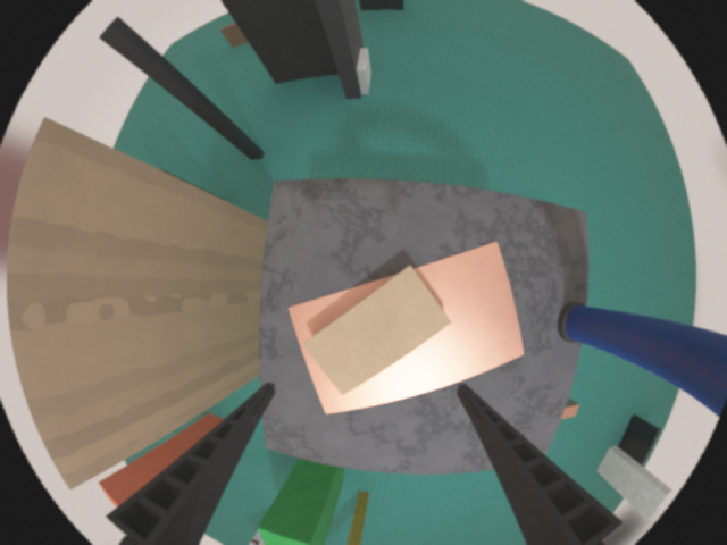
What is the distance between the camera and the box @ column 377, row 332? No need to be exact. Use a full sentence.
The camera sees the box @ column 377, row 332 at a depth of 15 inches.
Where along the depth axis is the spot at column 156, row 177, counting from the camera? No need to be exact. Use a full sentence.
The z-distance from the camera to the spot at column 156, row 177 is 15 inches.
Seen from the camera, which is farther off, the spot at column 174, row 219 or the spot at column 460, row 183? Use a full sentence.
Seen from the camera, of the spot at column 174, row 219 and the spot at column 460, row 183 the further one is the spot at column 460, row 183.
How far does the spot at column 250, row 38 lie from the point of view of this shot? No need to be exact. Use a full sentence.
The z-distance from the camera to the spot at column 250, row 38 is 38 inches.
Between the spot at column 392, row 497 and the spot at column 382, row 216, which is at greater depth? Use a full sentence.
Of the spot at column 392, row 497 and the spot at column 382, row 216, the one sitting further away is the spot at column 392, row 497.
